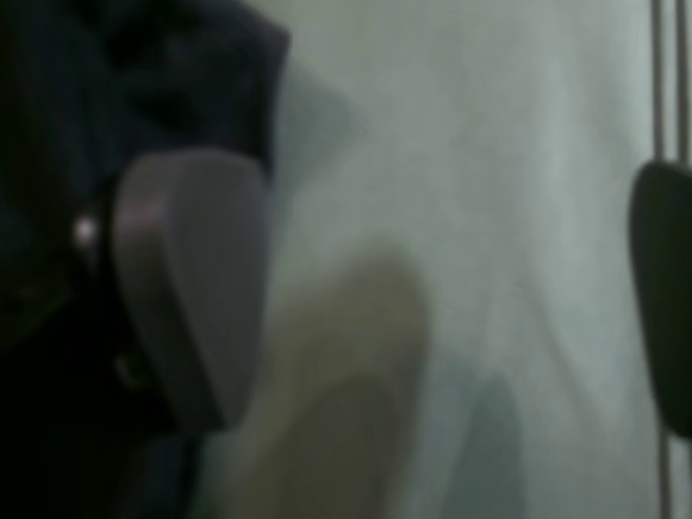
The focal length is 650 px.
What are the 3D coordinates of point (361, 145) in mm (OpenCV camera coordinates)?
(4, -28, 163)

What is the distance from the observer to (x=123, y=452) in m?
0.08

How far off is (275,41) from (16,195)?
0.210 feet

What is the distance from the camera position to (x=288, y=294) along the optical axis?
6.20 inches

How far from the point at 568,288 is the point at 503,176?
3.3 centimetres

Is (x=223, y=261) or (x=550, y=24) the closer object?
(x=223, y=261)

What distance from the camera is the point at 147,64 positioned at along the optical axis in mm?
153

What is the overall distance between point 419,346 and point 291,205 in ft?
0.15

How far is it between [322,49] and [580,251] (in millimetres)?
83

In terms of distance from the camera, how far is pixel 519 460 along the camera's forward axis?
15.2 cm

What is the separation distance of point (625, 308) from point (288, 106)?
98 millimetres

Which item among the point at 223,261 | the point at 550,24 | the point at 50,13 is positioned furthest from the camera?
the point at 550,24

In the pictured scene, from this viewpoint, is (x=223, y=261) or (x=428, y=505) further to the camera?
(x=428, y=505)

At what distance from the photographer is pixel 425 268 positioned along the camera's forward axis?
0.16 meters

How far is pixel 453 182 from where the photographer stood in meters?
0.16

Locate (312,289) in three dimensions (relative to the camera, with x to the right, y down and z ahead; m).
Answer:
(-0.007, 0.007, 0.158)

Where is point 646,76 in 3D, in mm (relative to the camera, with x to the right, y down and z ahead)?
(80, -49, 165)

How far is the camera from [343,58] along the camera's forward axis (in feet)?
0.54

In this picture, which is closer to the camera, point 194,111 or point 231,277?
point 231,277

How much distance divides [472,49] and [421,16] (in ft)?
0.05

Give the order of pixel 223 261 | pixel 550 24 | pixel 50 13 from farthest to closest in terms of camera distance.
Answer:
pixel 550 24 > pixel 50 13 > pixel 223 261

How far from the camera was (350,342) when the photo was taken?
0.16 meters

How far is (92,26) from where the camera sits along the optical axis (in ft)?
0.49
